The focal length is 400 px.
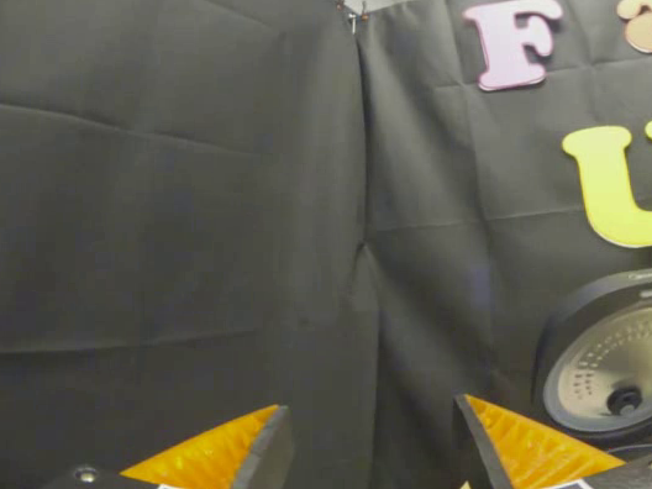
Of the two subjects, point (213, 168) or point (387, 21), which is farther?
point (387, 21)

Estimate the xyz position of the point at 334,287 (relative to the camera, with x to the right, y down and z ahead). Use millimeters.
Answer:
(18, 119, 962)

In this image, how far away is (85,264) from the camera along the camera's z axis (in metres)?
0.53

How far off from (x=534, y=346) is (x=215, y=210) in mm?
808

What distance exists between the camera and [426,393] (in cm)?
98.3

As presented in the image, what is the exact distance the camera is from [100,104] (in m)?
0.56

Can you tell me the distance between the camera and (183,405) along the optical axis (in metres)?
0.61

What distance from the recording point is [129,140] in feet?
2.00

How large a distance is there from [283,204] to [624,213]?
0.81 m

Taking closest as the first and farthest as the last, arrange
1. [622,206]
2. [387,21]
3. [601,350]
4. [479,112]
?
[601,350] < [622,206] < [479,112] < [387,21]

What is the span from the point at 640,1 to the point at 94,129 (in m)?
1.48

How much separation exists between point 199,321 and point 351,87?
3.081ft

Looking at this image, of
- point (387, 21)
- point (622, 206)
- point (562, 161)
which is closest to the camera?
point (622, 206)

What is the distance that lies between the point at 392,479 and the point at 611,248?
973mm

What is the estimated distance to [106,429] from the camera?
1.610 ft

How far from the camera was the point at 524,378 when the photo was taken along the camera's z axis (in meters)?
0.85

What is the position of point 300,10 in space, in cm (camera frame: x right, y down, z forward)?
(-10.3, -83.4, 104.6)

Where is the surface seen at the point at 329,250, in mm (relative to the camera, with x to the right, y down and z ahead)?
(7, 16, 972)

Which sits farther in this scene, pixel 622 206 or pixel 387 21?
pixel 387 21

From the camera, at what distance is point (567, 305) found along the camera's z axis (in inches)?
14.41

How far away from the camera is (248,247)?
30.97 inches

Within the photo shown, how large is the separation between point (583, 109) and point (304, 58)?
80.1 cm

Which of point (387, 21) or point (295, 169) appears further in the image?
point (387, 21)
